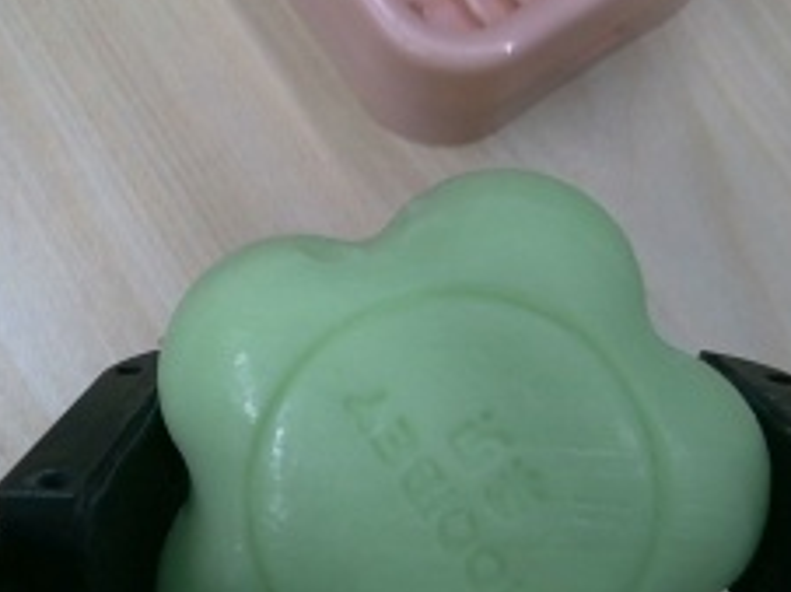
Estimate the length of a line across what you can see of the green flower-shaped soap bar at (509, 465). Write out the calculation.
Real size ≈ 5.7 cm
Edges: (190, 465), (764, 465)
Apparent size = 764 - 190 = 574 px
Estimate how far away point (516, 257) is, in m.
0.071
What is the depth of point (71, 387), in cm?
15.7
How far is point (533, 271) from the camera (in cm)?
7.0
